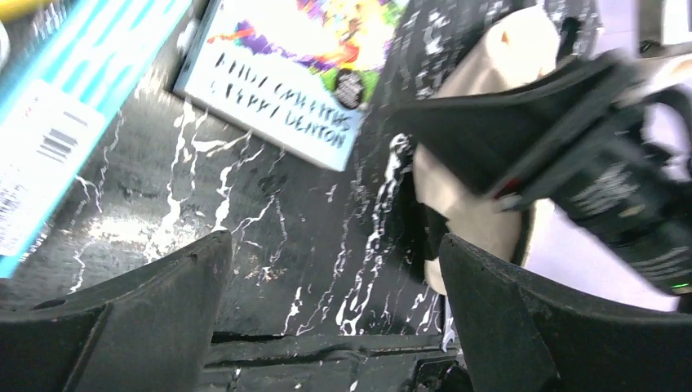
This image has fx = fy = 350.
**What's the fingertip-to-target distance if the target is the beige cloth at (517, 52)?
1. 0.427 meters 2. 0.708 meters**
1.

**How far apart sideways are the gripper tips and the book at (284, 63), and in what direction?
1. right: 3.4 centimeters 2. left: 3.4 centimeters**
2.

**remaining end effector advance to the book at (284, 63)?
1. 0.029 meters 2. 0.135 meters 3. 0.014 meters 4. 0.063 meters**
2.

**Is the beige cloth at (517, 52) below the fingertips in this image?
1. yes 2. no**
2.

